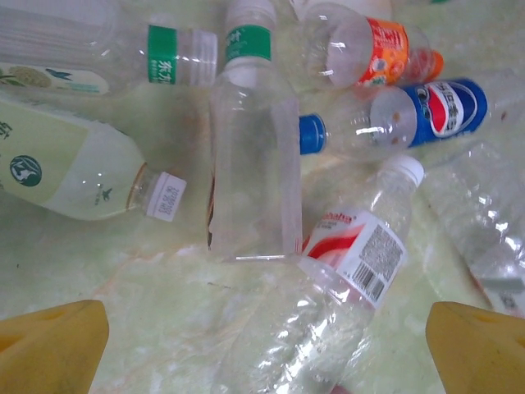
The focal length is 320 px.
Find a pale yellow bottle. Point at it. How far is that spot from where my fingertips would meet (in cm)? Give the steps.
Where the fingertips would meet: at (266, 297), depth ≈ 9.5 cm
Pale yellow bottle: at (74, 166), depth ≈ 17.5 cm
Forward = object depth - fingertip depth = 17.5 - 9.5 = 8.0 cm
Right of the fingertips ≈ -10.4 cm
Down from the fingertips ≈ -4.6 cm
Straight-line distance = sqrt(forward^2 + right^2 + down^2) = sqrt(8.0^2 + (-10.4)^2 + (-4.6)^2) = 13.9 cm
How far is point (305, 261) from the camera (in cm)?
22.2
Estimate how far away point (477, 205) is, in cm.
27.1
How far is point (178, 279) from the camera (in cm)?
23.7
